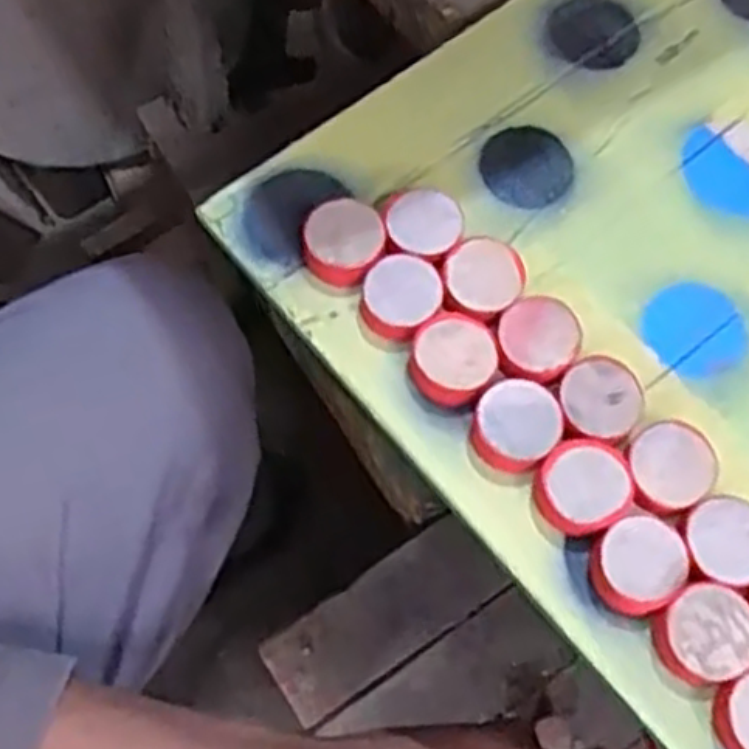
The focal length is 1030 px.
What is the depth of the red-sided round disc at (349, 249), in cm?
28.4
